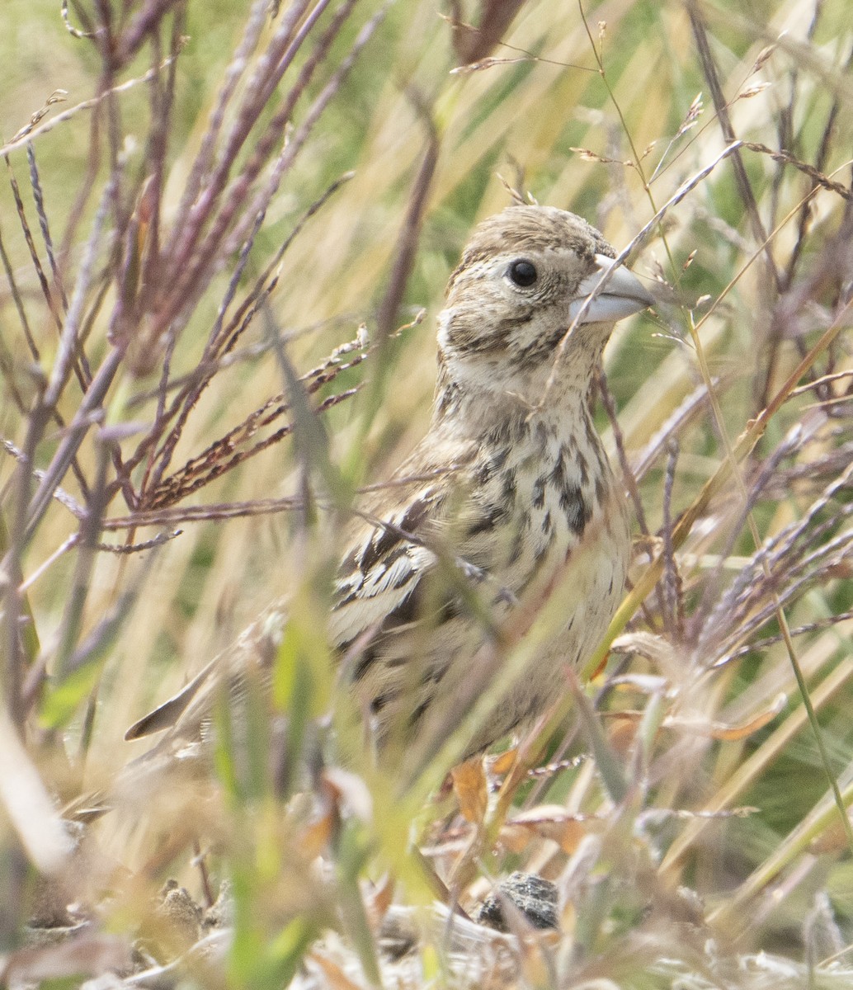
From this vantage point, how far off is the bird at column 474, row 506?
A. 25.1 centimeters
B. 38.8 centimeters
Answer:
B. 38.8 centimeters
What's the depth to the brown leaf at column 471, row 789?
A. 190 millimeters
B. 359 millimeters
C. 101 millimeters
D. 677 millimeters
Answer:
B. 359 millimeters
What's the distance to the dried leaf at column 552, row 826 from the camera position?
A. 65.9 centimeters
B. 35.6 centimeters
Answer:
B. 35.6 centimeters
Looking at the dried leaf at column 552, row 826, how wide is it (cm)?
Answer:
0.6 centimeters
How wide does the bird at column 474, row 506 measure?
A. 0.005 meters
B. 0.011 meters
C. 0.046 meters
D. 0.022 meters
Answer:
C. 0.046 meters
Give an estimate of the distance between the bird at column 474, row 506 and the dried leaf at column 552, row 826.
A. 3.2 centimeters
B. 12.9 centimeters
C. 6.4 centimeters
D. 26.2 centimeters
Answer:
C. 6.4 centimeters
